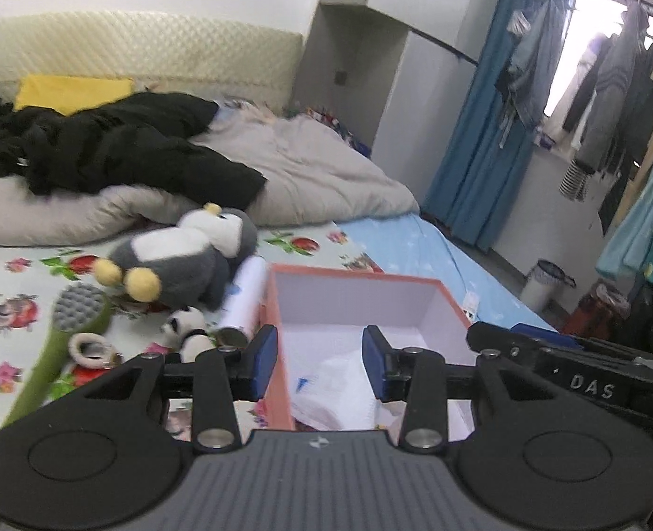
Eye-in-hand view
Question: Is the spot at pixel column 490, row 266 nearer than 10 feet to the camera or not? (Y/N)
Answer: Y

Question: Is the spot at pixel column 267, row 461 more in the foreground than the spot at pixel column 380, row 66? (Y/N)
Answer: Y

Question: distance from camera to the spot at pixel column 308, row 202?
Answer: Depth: 3.0 feet.

